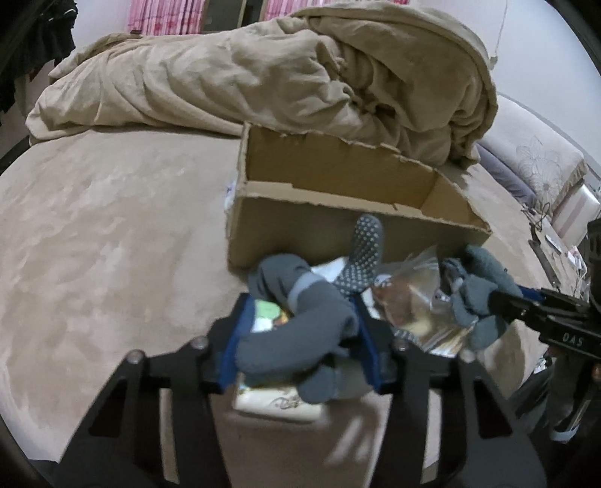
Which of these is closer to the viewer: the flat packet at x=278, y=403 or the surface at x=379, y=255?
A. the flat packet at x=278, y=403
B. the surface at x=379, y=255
A. the flat packet at x=278, y=403
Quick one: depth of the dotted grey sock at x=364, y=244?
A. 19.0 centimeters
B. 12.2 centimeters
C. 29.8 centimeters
B. 12.2 centimeters
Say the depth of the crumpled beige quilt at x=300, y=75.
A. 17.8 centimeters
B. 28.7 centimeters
B. 28.7 centimeters
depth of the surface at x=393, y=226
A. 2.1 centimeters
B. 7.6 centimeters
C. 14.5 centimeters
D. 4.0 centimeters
C. 14.5 centimeters
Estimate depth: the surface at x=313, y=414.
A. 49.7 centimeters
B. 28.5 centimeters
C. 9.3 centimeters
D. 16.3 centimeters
C. 9.3 centimeters
